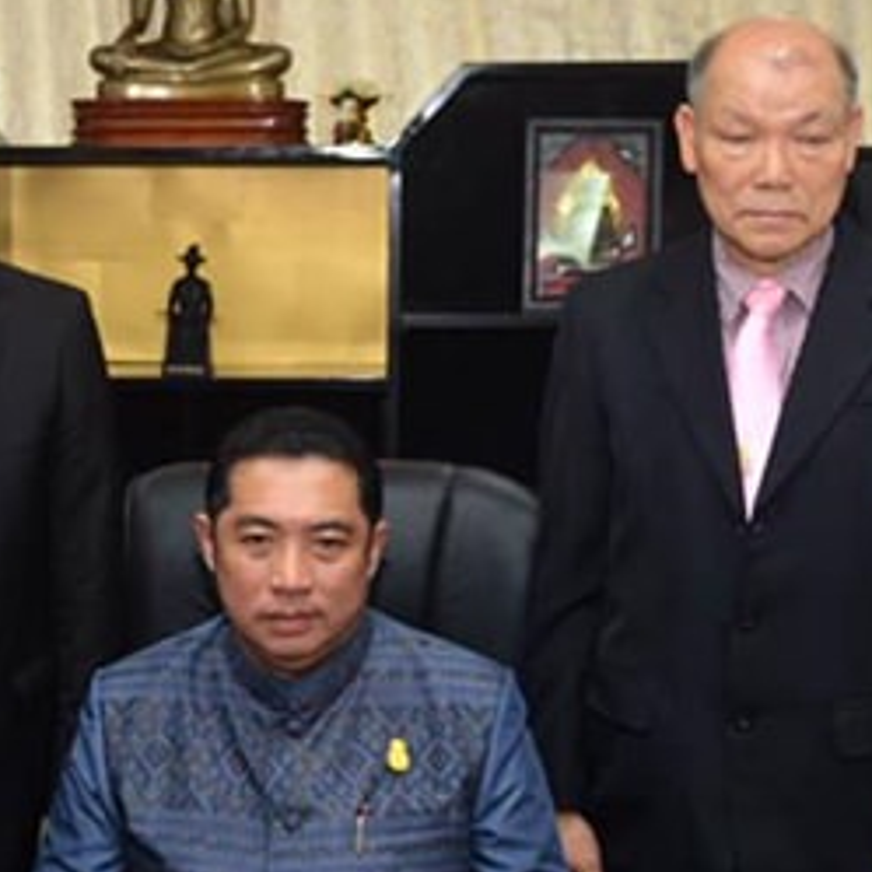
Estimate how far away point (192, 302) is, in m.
3.975
